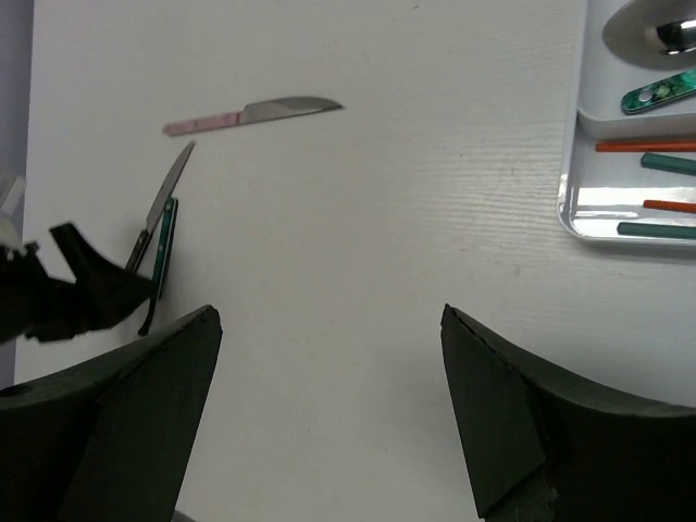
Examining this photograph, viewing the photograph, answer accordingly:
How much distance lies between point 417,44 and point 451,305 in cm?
20.0

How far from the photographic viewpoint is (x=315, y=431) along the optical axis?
14.36 inches

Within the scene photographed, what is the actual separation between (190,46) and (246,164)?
6.57 inches

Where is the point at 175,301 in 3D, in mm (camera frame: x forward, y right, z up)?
(466, -189, -38)

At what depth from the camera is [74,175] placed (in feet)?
1.924

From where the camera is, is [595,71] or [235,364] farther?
[235,364]

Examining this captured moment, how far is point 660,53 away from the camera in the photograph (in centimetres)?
24.1

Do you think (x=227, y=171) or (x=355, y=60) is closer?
(x=355, y=60)

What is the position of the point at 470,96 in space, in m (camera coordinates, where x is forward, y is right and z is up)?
(0.302, 0.087, 0.122)

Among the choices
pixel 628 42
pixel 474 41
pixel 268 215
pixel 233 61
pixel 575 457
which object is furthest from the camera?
pixel 233 61

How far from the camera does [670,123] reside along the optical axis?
225mm

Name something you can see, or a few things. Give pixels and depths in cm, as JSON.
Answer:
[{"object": "green-handled utensil", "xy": [658, 91], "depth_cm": 23.9}, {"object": "tray", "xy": [576, 163], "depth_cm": 26.3}, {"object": "spoon", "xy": [653, 26], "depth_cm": 24.4}]

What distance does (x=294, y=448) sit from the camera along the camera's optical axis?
0.377 meters

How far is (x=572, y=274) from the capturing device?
0.266 metres

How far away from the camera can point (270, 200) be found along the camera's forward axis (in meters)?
0.398

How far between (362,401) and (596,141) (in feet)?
0.810

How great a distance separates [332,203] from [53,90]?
0.539 meters

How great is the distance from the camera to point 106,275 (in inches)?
15.52
